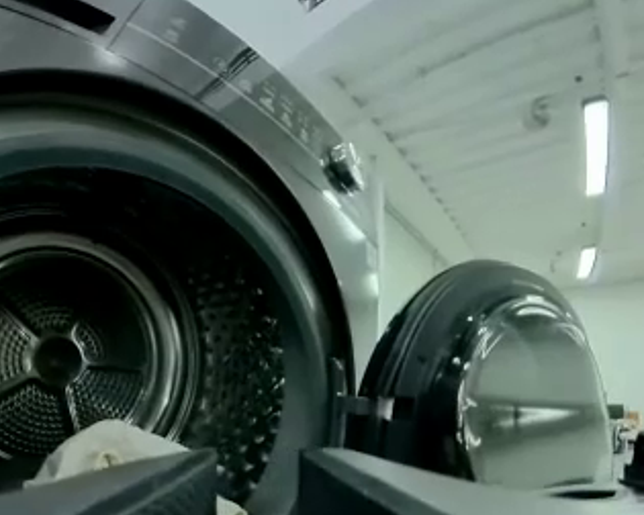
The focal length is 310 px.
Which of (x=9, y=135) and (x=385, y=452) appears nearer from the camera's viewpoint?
(x=9, y=135)

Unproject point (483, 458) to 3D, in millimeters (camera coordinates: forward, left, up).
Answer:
(261, -170, -192)

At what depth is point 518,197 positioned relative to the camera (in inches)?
130.03

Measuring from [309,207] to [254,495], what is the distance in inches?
12.55

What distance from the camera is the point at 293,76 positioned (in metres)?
1.925

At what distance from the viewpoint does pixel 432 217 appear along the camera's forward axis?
3.611 metres

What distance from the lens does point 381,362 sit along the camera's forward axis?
1.024 ft

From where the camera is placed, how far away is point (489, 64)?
6.408 feet

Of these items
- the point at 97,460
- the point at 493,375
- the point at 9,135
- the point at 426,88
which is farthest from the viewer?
the point at 426,88

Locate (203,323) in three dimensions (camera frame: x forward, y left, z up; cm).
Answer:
(59.8, 24.6, -13.7)

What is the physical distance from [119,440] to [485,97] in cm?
284.3

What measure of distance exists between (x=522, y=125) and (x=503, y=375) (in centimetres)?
285.1

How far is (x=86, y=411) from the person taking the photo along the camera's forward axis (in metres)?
0.434

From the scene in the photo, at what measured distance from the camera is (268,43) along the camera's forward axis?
1.765 meters

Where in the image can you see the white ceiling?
(506,29)

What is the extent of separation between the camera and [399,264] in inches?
117.43

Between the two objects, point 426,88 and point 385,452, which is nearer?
point 385,452

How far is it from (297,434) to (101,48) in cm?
38.1
